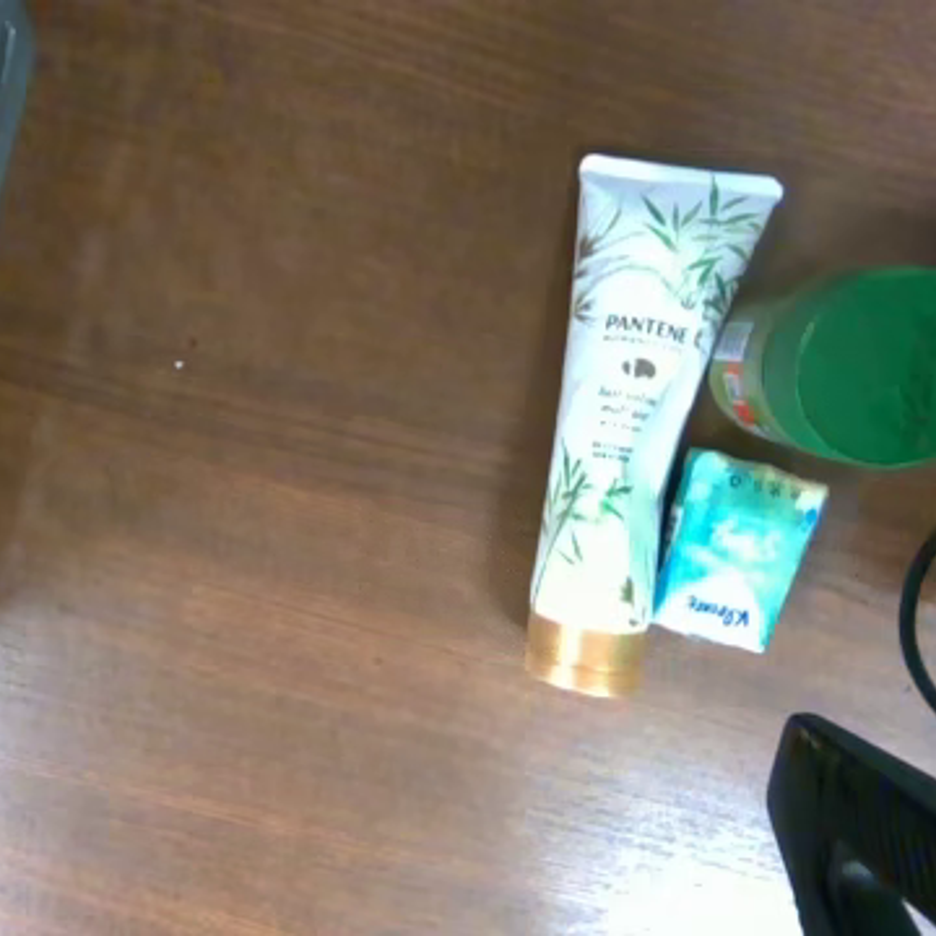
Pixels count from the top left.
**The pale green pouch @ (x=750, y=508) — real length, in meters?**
~0.075 meters

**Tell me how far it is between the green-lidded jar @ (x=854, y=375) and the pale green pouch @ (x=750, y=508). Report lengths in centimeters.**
~7.7 centimeters

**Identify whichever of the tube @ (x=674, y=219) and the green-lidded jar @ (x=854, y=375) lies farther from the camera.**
The tube

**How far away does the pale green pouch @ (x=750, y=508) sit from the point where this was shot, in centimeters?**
~33.6 centimeters

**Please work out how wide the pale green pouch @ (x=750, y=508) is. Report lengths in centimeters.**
~5.2 centimeters

